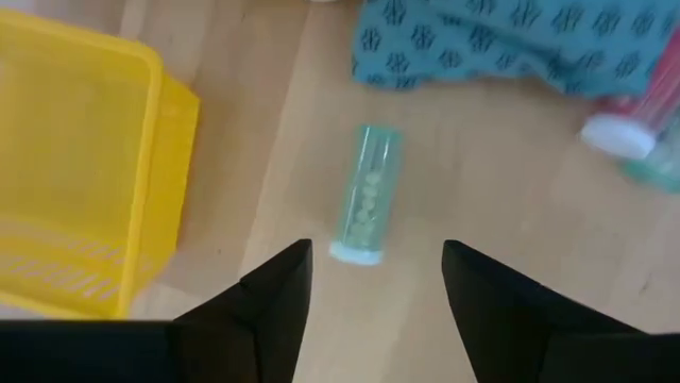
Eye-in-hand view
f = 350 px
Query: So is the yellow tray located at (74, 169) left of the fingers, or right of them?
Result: left
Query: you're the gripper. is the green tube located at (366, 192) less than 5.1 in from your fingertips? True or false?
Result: True
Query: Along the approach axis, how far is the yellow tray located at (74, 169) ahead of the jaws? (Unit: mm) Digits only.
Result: 79
